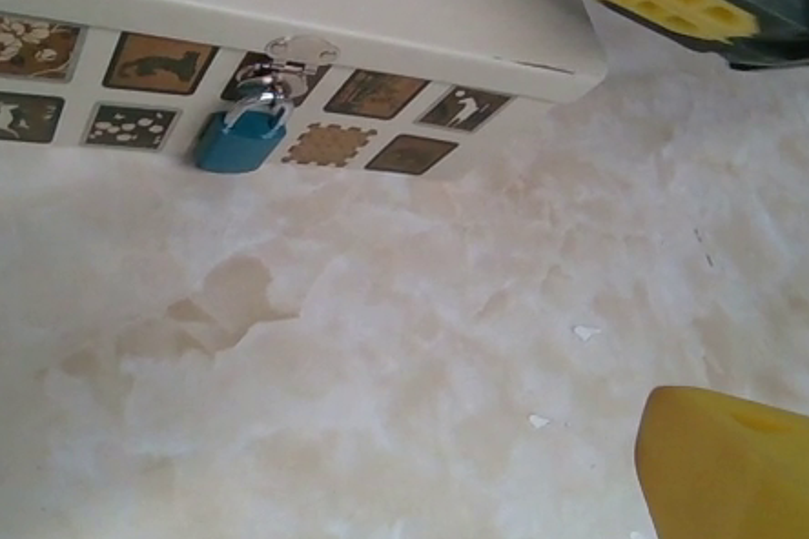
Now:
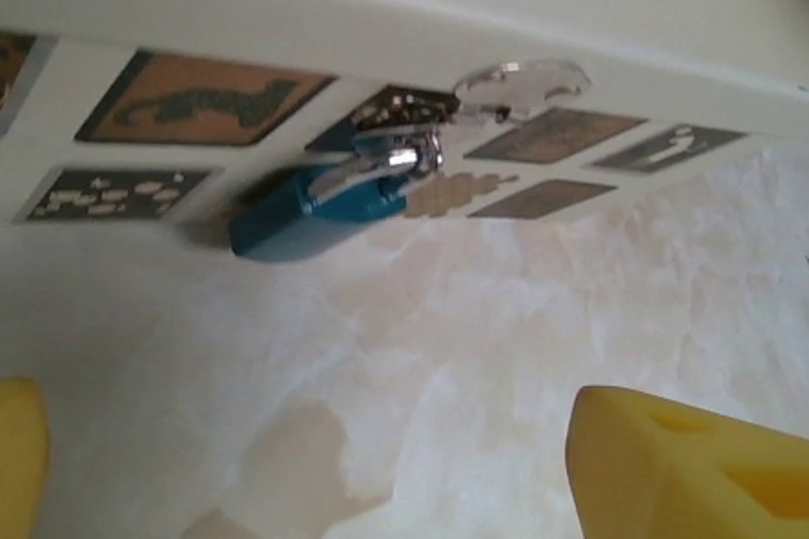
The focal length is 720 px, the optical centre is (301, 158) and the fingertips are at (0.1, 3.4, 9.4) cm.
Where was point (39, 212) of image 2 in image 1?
[92, 136]
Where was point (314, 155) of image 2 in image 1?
[227, 102]
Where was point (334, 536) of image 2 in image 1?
[259, 327]
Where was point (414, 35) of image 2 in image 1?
[234, 30]
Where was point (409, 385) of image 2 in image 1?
[317, 260]
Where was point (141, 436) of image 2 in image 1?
[148, 257]
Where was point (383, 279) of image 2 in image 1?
[305, 200]
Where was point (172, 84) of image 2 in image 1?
[140, 52]
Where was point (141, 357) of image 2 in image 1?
[149, 220]
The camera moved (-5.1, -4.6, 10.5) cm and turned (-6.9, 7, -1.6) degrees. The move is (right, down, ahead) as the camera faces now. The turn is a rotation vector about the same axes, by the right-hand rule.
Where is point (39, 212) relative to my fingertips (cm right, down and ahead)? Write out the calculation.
Match in image 1: (92, 136)
Lens distortion: small
Corrected for the turn = (92, 136) rotated by (6.9, -7, 1.6) degrees = (-9, 38)
Parallax in y = 38 − 212 = -174 px
Pixels from centre = 38 − 158 = -120 px
Depth = (focal length × move down − pixels from centre × move ahead) ÷ parallax = (720 × (-4.6) − (-120) × 10.5) ÷ (-174) = (-3312 − (-1260)) ÷ (-174) = -2052 ÷ (-174) = 11.8 cm
Right of the camera = (x − centre x) × depth ÷ focal length = (39 − 301) × 11.8 ÷ 720 = -4.3 cm
Down from the camera = (y − centre y) × depth ÷ focal length = (212 − 158) × 11.8 ÷ 720 = 0.9 cm
From the fingertips = (right, down, depth) − fingertips = (-4.3, 0.9, 11.8) − (0.1, 3.4, 9.4) = (-4.4, -2.5, 2.4) cm
Between the fingers? no
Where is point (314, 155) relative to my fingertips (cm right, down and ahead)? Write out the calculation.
Match in image 1: (227, 102)
Lens distortion: small
Corrected for the turn = (227, 102) rotated by (6.9, -7, 1.6) degrees = (137, 8)
Parallax in x = 137 − 314 = -177 px
Pixels from centre = 137 − 301 = -164 px
Depth = (focal length × move right − pixels from centre × move ahead) ÷ parallax = (720 × (-5.1) − (-164) × 10.5) ÷ (-177) = (-3672 − (-1722)) ÷ (-177) = -1950 ÷ (-177) = 11.0 cm
Right of the camera = (x − centre x) × depth ÷ focal length = (314 − 301) × 11.0 ÷ 720 = 0.2 cm
Down from the camera = (y − centre y) × depth ÷ focal length = (155 − 158) × 11.0 ÷ 720 = 0.0 cm
From the fingertips = (right, down, depth) − fingertips = (0.2, 0.0, 11.0) − (0.1, 3.4, 9.4) = (0.1, -3.4, 1.6) cm
Between the fingers? no
